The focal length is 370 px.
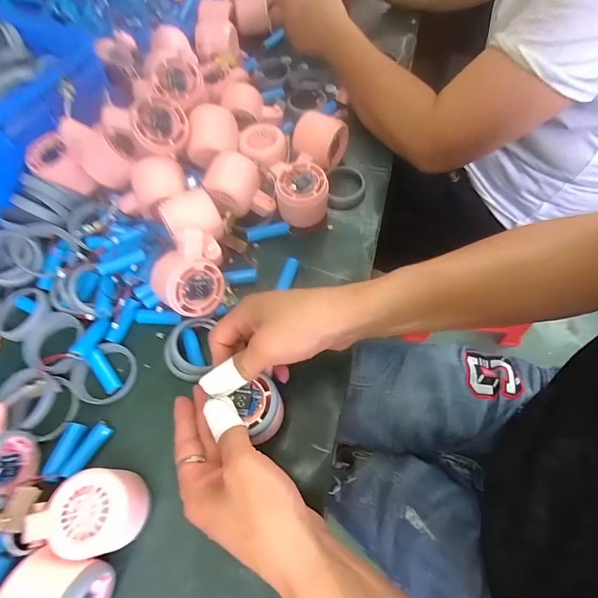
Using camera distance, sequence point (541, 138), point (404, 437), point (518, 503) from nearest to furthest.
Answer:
point (518, 503) < point (404, 437) < point (541, 138)

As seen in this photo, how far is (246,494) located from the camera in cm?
23.2

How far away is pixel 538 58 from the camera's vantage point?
0.359m

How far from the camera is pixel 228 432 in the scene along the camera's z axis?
0.890 feet

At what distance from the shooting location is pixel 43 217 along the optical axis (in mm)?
409

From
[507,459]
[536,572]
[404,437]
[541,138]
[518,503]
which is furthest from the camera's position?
[541,138]

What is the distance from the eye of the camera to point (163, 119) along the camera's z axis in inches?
15.49

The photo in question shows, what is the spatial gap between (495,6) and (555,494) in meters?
0.607

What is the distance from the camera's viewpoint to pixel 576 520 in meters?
0.293

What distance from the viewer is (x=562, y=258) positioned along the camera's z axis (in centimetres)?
28.3

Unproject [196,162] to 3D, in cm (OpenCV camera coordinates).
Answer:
(-12.1, -16.3, 43.8)

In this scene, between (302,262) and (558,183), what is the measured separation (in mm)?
410

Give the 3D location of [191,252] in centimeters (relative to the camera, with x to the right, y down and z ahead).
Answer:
(-10.5, -4.6, 36.1)

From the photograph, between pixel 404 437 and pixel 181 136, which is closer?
pixel 181 136

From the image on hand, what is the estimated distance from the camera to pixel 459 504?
0.404 metres

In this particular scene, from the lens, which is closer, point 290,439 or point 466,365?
point 290,439

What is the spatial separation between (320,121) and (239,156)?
117 millimetres

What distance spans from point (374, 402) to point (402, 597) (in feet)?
0.715

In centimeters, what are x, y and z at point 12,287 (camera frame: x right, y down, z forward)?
(-30.6, -1.3, 39.4)

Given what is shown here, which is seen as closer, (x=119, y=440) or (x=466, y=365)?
(x=119, y=440)

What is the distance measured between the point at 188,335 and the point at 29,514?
0.184m

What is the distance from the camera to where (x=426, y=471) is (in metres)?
0.433

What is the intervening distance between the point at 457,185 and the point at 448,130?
0.754 ft
